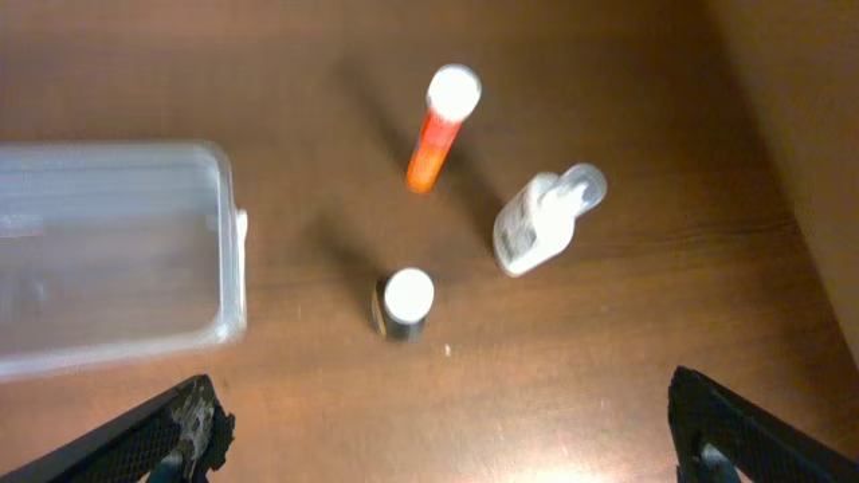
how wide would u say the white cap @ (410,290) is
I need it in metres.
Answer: 0.031
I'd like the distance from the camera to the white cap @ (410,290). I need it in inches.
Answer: 10.9
